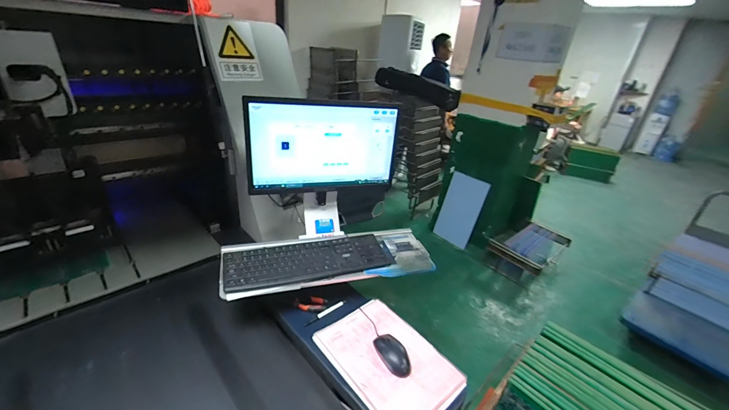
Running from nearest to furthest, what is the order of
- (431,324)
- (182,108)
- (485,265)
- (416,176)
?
(182,108)
(431,324)
(485,265)
(416,176)

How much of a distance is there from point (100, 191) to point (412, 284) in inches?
68.73

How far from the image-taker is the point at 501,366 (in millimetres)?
1789

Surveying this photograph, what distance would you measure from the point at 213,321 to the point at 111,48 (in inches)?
61.57

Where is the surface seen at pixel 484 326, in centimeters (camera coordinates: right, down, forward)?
(75.9, 76.5, 199.6)

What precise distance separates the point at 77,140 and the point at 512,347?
7.442 ft

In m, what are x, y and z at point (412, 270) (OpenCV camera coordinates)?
(0.137, 0.187, 0.905)

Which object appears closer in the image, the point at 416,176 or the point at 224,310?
the point at 224,310

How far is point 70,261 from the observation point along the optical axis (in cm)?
96.3

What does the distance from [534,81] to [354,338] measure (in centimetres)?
209.2

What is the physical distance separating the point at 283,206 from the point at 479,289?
5.469ft

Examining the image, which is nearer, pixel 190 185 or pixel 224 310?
pixel 224 310

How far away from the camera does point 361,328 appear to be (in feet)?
2.723

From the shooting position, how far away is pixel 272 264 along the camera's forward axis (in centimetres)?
84.8

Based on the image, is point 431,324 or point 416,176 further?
point 416,176

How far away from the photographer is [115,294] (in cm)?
87.6

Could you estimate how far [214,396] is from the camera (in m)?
0.698

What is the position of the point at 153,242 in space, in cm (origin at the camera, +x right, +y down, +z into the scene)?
(-72.0, 12.9, 108.0)

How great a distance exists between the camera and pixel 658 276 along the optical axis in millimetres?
1957

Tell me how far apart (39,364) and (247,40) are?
3.474 feet

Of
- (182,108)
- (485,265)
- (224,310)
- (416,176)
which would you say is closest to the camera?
(224,310)

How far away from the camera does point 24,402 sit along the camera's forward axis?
24.84 inches

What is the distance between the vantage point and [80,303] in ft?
2.726
